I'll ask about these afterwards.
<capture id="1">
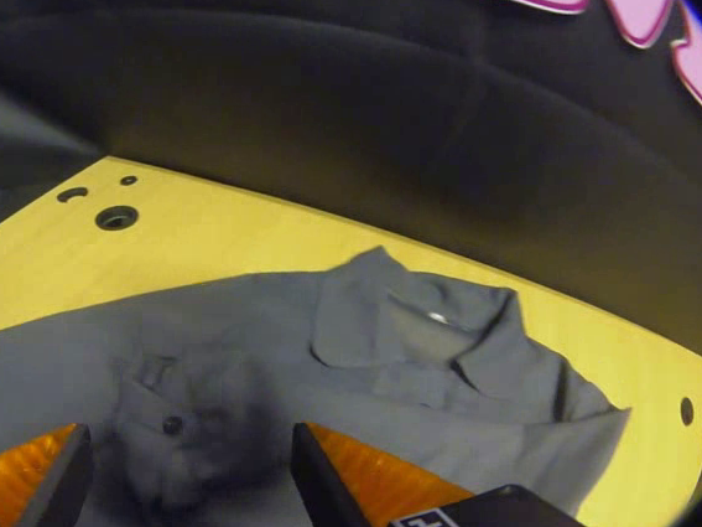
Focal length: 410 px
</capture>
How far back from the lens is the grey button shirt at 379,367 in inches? 13.1 inches.
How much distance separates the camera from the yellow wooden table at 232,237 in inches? 17.4 inches.
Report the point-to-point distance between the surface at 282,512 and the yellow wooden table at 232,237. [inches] 13.3 inches.
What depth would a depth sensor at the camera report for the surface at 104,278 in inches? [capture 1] 13.8 inches.
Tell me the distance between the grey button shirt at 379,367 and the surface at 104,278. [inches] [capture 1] 11.4 inches.
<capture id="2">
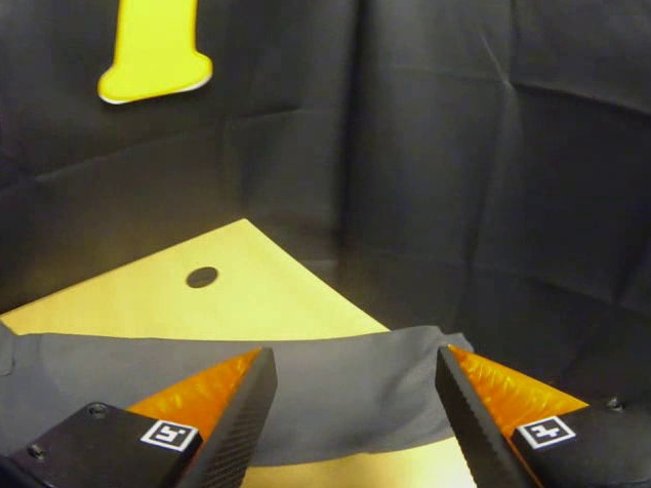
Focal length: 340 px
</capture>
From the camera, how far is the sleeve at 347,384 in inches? 10.9 inches.
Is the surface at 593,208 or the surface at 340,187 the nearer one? The surface at 593,208.
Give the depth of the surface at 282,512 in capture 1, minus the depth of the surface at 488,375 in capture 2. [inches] 3.7 inches.
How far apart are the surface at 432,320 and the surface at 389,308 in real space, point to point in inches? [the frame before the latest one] 1.9 inches.
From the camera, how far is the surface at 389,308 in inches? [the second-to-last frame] 15.0 inches.
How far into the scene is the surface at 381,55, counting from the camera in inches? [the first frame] 11.6 inches.
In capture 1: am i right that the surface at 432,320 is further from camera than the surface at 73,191 No.
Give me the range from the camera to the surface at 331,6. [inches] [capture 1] 10.3 inches.
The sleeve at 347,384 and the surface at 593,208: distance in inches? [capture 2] 17.6 inches.
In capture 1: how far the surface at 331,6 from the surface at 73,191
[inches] 17.6 inches.
